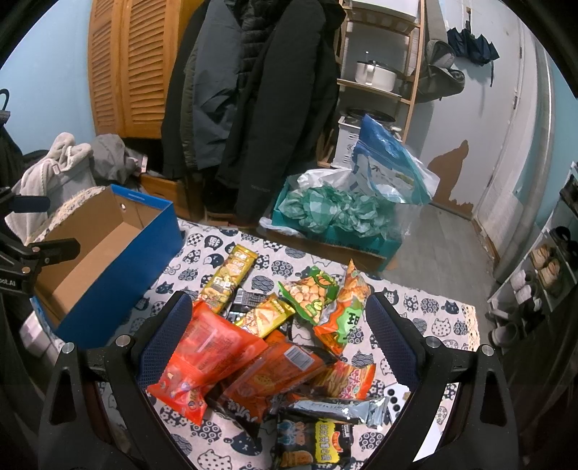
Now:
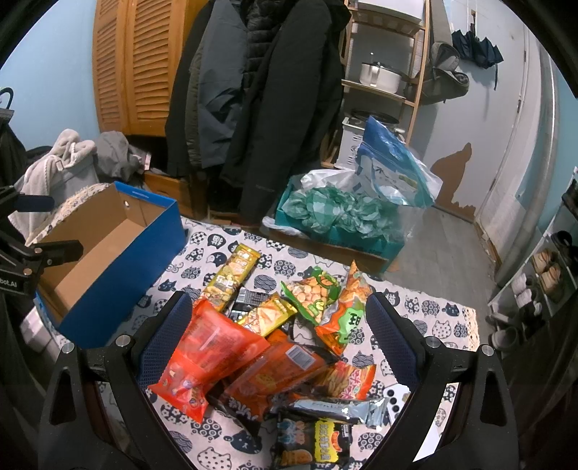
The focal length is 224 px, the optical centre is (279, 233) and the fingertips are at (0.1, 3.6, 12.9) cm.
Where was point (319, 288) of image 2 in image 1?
[317, 288]
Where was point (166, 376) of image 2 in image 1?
[164, 378]
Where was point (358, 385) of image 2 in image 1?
[358, 385]
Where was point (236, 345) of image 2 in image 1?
[233, 346]
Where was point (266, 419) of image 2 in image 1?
[265, 420]
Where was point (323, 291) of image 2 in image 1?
[321, 291]
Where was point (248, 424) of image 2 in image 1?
[248, 425]
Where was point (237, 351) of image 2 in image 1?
[234, 352]
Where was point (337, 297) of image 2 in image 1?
[335, 296]
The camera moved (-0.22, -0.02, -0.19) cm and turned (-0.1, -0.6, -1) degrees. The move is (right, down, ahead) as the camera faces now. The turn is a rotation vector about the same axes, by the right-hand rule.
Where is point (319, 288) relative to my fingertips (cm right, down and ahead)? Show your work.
Same point in image 1: (317, 288)
Lens distortion: small
Corrected for the turn = (317, 288) rotated by (0.1, 0.6, 1) degrees = (318, 288)
Shift in x = 318 - 319 = -1 px, too small to triangulate
Depth ≈ 31.4 cm
Right of the camera ≈ 5.8 cm
Down from the camera ≈ 7.9 cm
Offset = (right, down, depth) - fingertips = (5.8, 7.9, 31.4) - (0.1, 3.6, 12.9) = (5.7, 4.3, 18.5) cm
Between the fingers? no
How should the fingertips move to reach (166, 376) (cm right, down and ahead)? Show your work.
Same point in image 1: (164, 378)
Lens distortion: too large to triangulate
Depth ≈ 19.9 cm
Right of the camera ≈ -13.4 cm
Down from the camera ≈ 16.8 cm
Offset = (right, down, depth) - fingertips = (-13.4, 16.8, 19.9) - (0.1, 3.6, 12.9) = (-13.5, 13.2, 7.0) cm
Between the fingers? no
